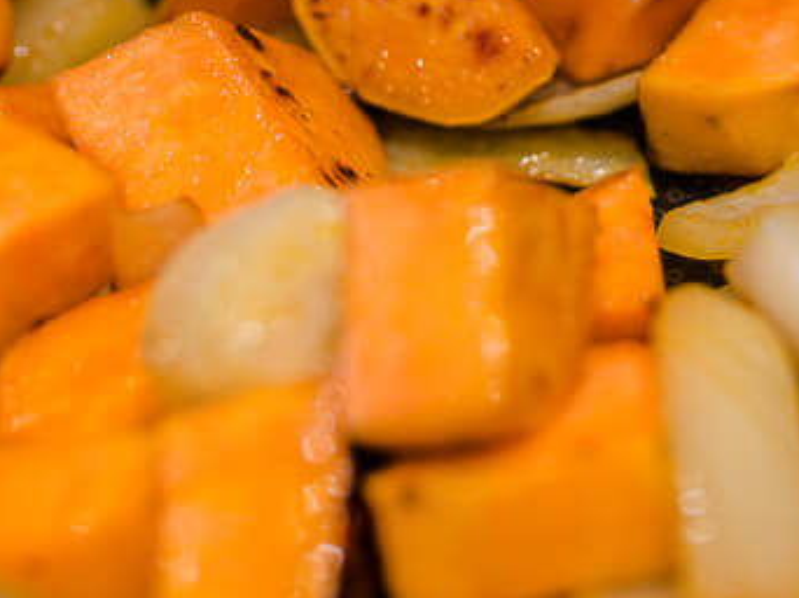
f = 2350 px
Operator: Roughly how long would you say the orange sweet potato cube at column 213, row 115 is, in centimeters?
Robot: 3.5cm.
